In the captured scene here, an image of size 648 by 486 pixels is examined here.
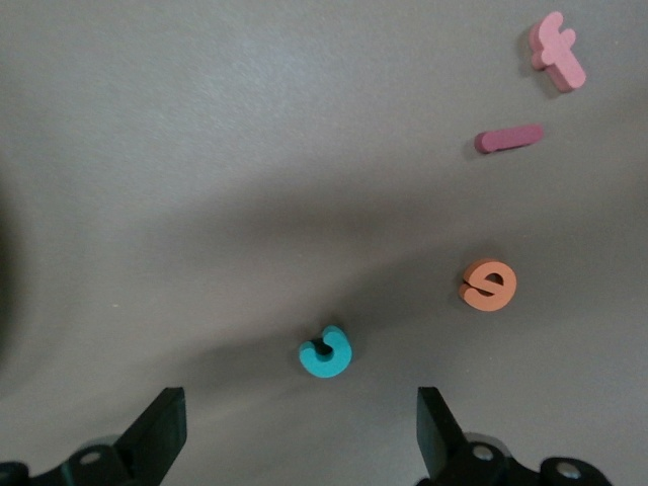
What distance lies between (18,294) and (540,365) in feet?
0.842

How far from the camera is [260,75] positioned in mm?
163

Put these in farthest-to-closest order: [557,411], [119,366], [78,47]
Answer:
[557,411]
[119,366]
[78,47]

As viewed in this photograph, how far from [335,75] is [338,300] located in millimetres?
101

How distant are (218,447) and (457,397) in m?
0.127

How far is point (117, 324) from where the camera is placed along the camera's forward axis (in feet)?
0.595

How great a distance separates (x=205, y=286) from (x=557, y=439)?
0.211 m

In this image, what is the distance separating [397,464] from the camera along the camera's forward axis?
0.699 ft

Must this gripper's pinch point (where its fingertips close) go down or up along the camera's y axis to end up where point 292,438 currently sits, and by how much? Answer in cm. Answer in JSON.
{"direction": "down", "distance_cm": 3.8}

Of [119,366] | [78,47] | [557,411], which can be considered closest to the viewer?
[78,47]

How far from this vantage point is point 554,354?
207mm

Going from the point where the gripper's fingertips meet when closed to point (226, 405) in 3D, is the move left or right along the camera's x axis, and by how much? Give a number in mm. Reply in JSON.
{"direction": "left", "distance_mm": 40}

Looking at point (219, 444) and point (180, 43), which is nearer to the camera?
point (180, 43)

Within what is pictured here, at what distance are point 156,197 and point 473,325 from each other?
16.3 cm

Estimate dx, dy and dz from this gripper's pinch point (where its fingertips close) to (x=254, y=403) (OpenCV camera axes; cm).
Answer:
(-2.6, 1.6, 3.3)

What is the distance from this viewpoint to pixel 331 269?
7.28 inches

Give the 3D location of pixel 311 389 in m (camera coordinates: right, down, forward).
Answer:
(-0.008, 0.072, 0.198)

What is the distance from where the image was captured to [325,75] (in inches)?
6.52

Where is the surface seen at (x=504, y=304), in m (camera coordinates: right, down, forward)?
(0.087, 0.028, 0.191)

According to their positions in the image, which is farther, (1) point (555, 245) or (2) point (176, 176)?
(1) point (555, 245)

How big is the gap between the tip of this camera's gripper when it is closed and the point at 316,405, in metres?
0.041

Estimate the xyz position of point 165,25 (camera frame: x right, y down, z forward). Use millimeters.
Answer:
(-65, -89, 156)

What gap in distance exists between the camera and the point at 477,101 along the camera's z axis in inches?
6.84

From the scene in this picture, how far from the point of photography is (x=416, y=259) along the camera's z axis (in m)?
0.188

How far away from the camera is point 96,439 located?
0.607ft

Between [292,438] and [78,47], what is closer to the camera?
[78,47]

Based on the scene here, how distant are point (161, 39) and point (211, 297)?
0.111 m
